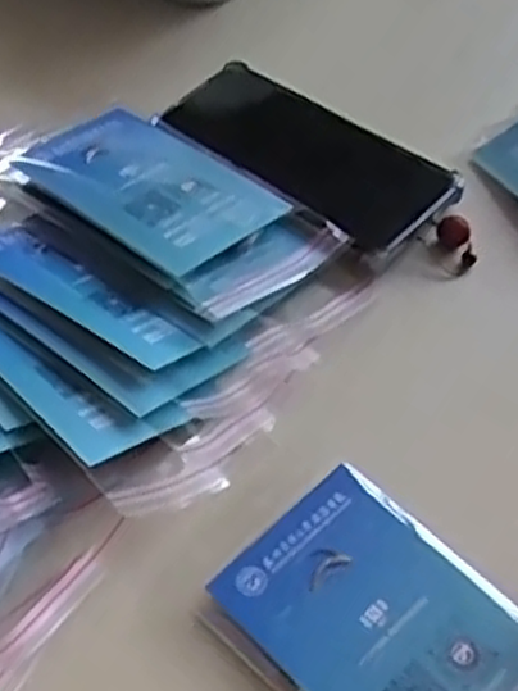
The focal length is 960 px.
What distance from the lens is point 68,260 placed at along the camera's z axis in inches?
18.53

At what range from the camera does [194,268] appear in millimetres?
449

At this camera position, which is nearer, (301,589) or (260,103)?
(301,589)

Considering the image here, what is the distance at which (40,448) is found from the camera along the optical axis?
39.7 centimetres

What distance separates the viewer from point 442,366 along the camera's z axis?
44.9 cm

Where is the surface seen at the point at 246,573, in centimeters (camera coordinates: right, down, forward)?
(-0.5, 9.1, 38.3)

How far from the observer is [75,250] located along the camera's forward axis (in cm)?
47.2

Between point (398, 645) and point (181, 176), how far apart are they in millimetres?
261

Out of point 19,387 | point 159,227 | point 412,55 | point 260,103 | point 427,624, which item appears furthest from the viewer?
point 412,55

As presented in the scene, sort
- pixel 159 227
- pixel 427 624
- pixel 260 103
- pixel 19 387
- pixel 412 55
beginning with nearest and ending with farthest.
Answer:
pixel 427 624 → pixel 19 387 → pixel 159 227 → pixel 260 103 → pixel 412 55

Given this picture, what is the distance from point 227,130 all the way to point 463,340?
0.181m

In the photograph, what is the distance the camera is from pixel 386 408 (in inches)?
17.81

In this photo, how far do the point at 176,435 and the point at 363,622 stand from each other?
106mm

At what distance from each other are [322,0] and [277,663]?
0.552m

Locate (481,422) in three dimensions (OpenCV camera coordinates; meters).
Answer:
(0.102, 0.035, 0.449)

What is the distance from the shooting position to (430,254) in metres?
0.487

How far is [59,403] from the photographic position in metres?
0.409

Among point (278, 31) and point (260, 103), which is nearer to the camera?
point (260, 103)

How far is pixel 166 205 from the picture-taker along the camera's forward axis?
0.476 m

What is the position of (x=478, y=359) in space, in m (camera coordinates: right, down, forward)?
(0.101, 0.007, 0.449)

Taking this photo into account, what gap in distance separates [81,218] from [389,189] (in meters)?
0.160

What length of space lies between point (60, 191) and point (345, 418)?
182 mm

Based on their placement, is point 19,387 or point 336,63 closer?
point 19,387
